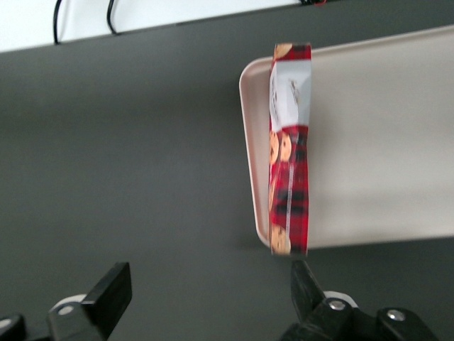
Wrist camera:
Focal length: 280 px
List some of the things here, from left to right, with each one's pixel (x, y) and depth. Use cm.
1. red plaid cookie box: [290, 75]; 29.7 cm
2. beige plastic tray: [381, 139]; 37.1 cm

